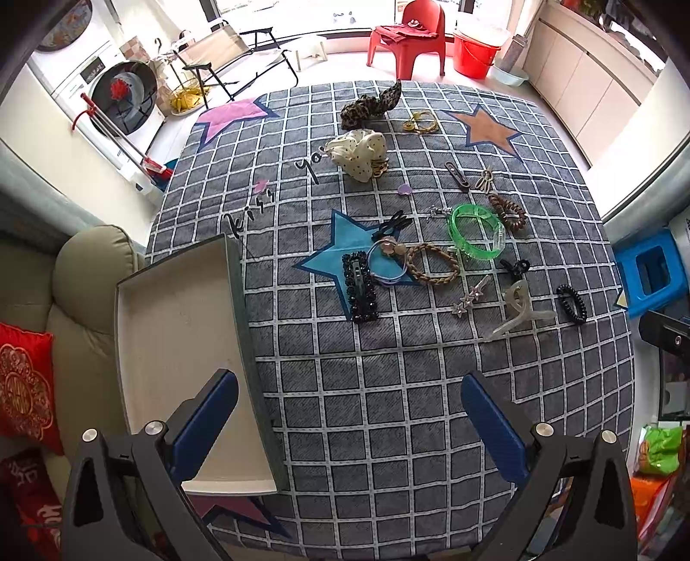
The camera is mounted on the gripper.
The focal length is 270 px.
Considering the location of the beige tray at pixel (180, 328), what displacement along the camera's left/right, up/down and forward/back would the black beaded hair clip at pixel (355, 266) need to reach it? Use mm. Left by 219 millimeters / down by 74 millimeters / back by 9 millimeters
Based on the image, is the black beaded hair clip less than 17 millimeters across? No
